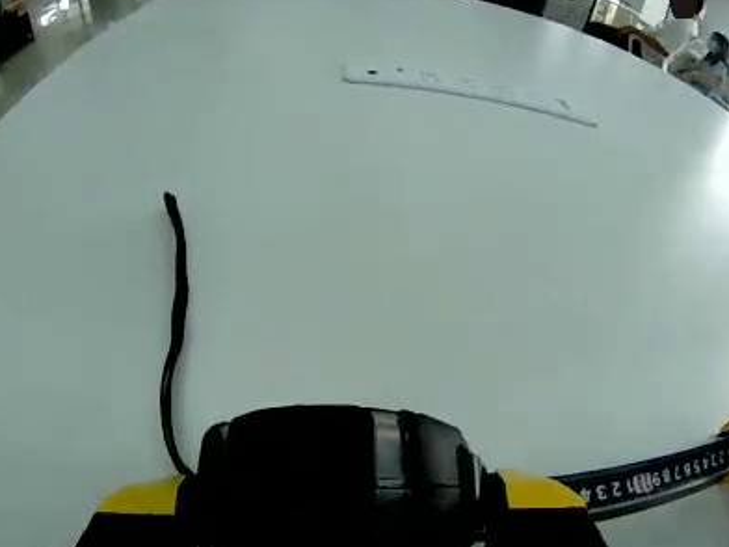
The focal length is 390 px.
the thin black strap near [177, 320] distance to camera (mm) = 190
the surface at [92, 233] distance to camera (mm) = 227
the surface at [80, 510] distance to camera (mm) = 128
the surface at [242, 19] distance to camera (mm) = 480
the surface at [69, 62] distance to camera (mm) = 433
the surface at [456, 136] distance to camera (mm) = 306
